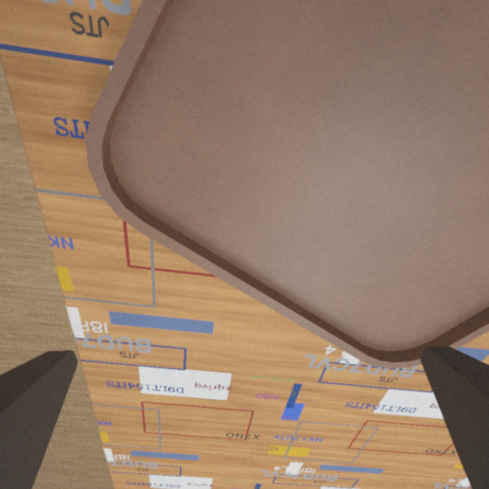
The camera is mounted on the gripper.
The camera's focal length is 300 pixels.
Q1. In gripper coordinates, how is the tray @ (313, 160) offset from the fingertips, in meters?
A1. 0.025 meters right, 0.046 meters up, 0.053 meters forward.

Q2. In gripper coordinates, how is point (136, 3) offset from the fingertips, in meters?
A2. 0.034 meters left, 0.094 meters up, 0.053 meters forward.

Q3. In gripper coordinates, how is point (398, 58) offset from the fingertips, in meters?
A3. 0.049 meters right, 0.079 meters up, 0.050 meters forward.

